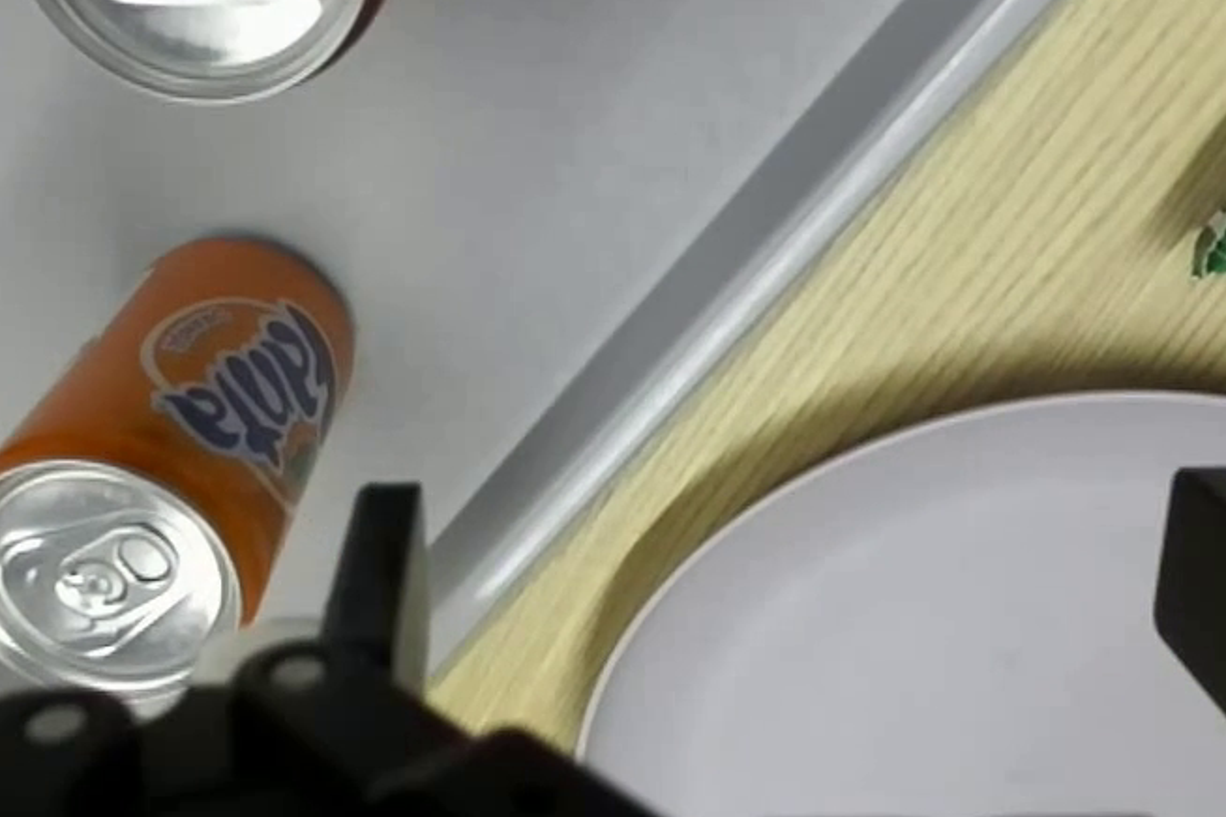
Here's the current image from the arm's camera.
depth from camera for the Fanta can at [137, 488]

About 23.9 centimetres from the camera.

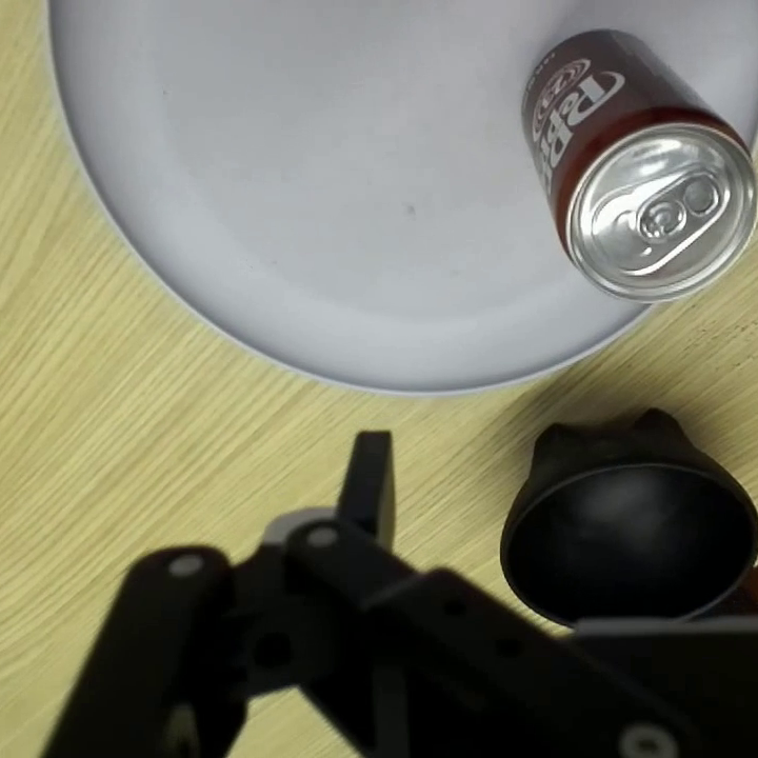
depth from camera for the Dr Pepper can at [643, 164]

About 20.4 centimetres from the camera.

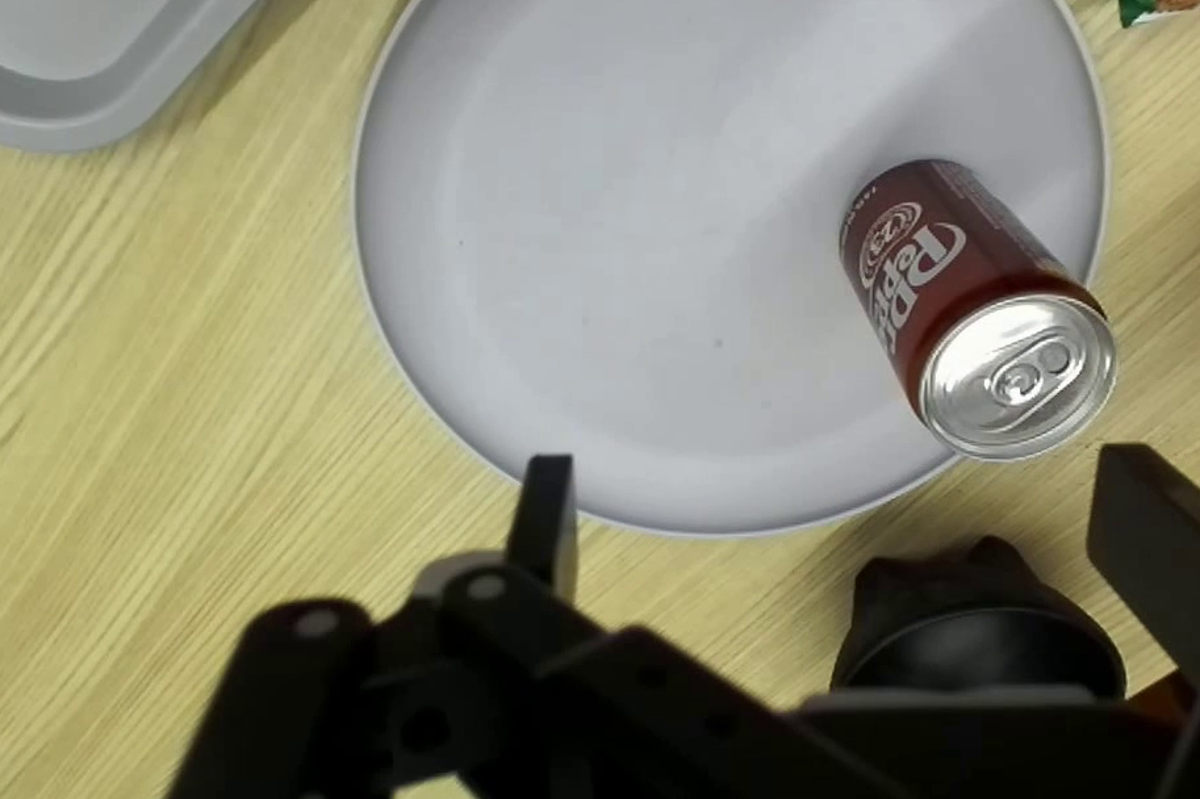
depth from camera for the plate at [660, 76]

About 32.3 centimetres from the camera.

